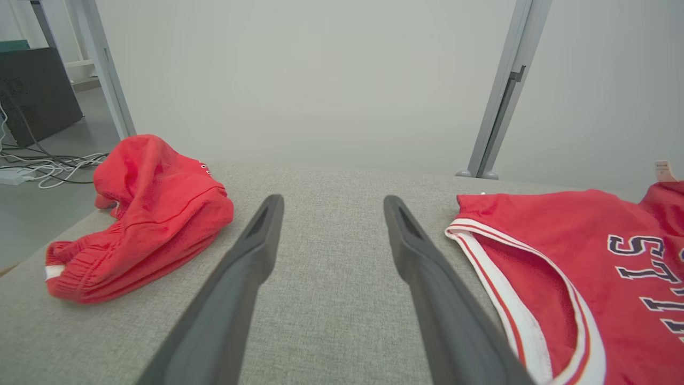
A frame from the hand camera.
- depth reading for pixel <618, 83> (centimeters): 53.9
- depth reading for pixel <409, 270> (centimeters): 7.8
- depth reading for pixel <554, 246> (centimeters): 23.7
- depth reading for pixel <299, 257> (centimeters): 24.0
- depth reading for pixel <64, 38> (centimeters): 229.6
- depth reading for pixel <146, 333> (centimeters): 18.0
